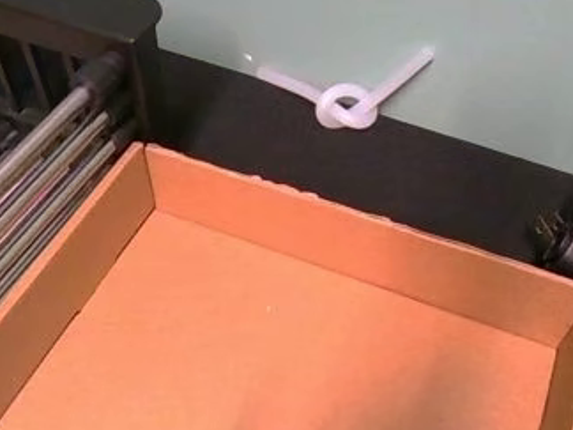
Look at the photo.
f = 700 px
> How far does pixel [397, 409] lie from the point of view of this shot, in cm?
Roughly 26.0 centimeters.
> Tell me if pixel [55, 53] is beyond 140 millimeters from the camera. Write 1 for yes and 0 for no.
1
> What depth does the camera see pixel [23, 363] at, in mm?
The depth is 260 millimeters.
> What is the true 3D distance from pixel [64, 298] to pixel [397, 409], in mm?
Looks like 138 millimeters.
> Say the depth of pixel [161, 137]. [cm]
Pixel [161, 137] sits about 31.7 centimeters away.
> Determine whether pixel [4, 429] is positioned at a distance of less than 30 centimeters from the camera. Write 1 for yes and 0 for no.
1
